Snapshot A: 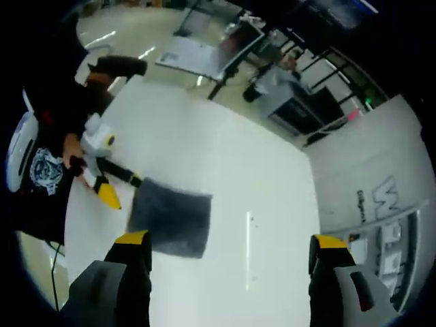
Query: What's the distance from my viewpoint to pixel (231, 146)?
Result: From where the picture was taken, pixel (231, 146) is about 0.564 metres away.
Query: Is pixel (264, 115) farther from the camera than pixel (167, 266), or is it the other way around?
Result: Of pixel (264, 115) and pixel (167, 266), the one farther from the camera is pixel (264, 115).
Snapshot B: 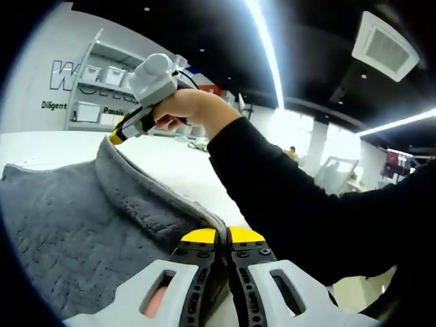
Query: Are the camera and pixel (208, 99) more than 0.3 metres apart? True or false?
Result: False
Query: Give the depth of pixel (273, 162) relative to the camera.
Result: The camera is separated from pixel (273, 162) by 0.174 metres.
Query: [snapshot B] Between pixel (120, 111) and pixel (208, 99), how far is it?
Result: Taking depth into account, pixel (208, 99) and pixel (120, 111) are 2.837 metres apart.
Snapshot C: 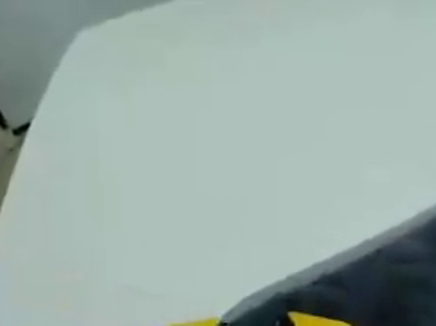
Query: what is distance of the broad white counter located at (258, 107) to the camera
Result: The broad white counter located at (258, 107) appears at a camera distance of 0.249 metres.
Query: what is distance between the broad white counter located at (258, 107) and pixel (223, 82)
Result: distance from the broad white counter located at (258, 107) to pixel (223, 82) is roughly 0.061 metres
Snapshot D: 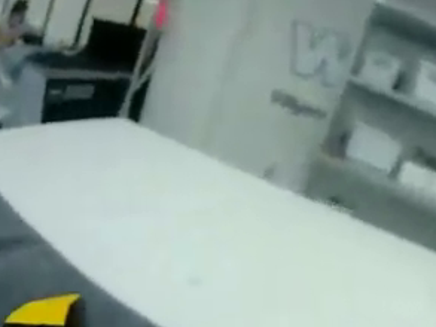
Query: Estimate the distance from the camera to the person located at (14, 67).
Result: The person located at (14, 67) has a depth from the camera of 2.065 metres.
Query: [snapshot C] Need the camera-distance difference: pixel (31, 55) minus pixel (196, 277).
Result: Compared with pixel (196, 277), pixel (31, 55) is farther from the lens by 1.807 metres.
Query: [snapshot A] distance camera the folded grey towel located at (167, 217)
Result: The z-distance from the camera to the folded grey towel located at (167, 217) is 0.299 metres.
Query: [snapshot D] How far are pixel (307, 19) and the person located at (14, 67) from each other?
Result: As the crow flies, pixel (307, 19) to the person located at (14, 67) is 2.460 metres.
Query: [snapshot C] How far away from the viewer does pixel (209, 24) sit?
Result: Pixel (209, 24) has a depth from the camera of 0.458 metres.
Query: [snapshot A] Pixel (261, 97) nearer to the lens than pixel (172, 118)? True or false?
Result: False
